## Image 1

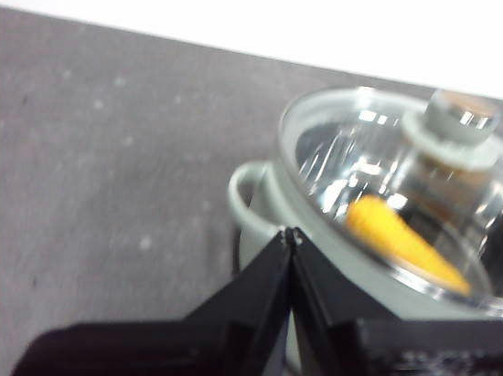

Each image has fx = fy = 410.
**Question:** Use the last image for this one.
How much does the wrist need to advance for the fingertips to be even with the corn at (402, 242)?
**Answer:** 15.9 centimetres.

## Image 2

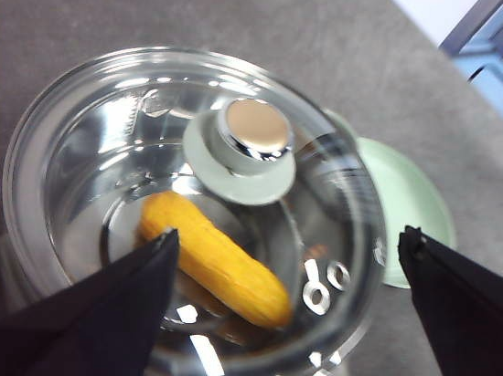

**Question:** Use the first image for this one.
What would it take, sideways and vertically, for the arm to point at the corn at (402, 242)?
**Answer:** Right: 8.6 centimetres; down: 10.0 centimetres.

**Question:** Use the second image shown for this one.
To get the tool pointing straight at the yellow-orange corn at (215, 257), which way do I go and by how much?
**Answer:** Left: 5.2 centimetres; down: 9.5 centimetres.

